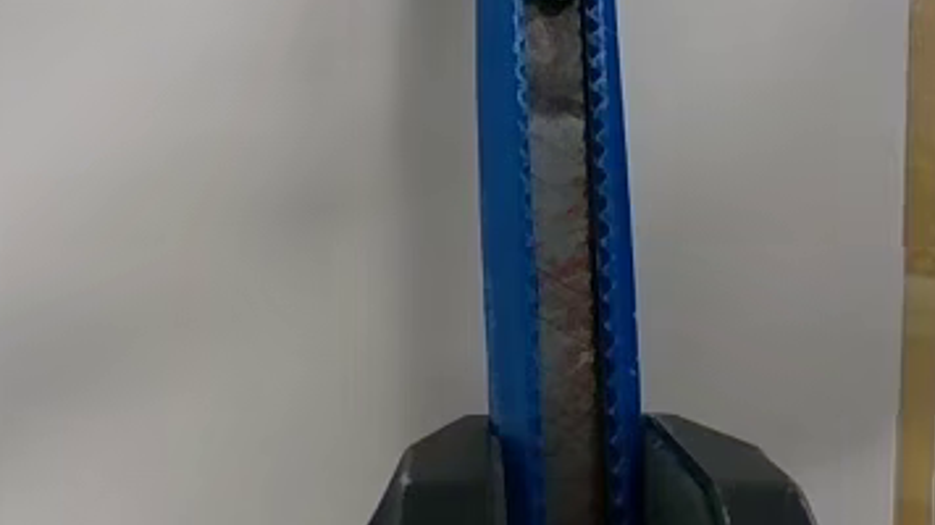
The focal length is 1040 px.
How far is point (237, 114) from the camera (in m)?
0.118
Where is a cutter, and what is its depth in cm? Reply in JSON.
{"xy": [552, 240], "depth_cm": 9.6}
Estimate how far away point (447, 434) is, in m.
0.089
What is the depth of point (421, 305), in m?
0.113
